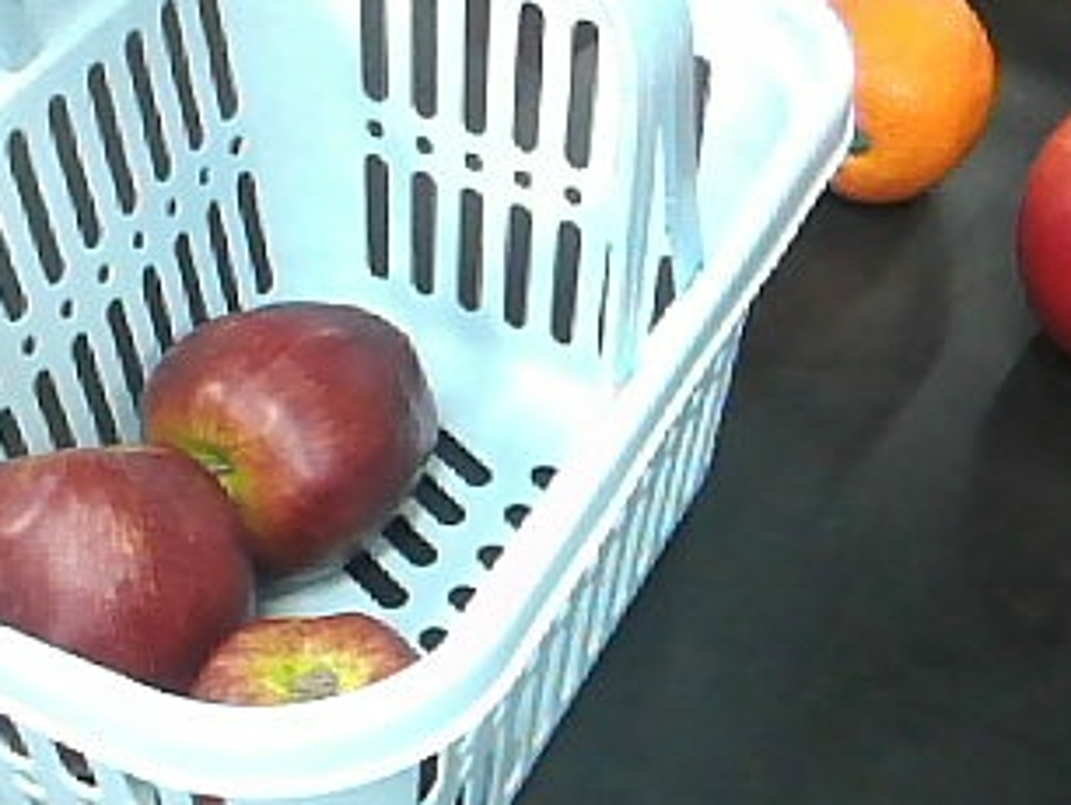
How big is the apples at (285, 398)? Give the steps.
Physical size ≈ 6.9 cm
Endpoints: (216, 319), (386, 514)
Size in pixels = sqrt((386 - 216)^2 + (514 - 319)^2) = 259 px
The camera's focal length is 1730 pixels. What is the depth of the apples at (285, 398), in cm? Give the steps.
Distance from the camera = focal length * physical size / size in pixels = 1730 * 6.9 / 259 = 46.1 cm
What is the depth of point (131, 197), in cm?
52.0
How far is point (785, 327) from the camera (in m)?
0.605
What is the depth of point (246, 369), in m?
0.455
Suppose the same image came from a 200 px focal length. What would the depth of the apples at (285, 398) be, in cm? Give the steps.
Distance from the camera = focal length * physical size / size in pixels = 200 * 6.9 / 259 = 5.3 cm
